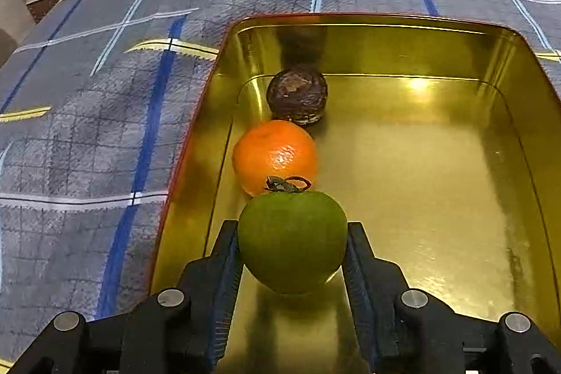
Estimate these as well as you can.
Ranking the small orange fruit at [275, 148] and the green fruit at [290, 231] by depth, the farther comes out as the small orange fruit.
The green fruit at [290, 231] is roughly 3.5 cm across.
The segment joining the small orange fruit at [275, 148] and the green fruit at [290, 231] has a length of 6.0 cm.
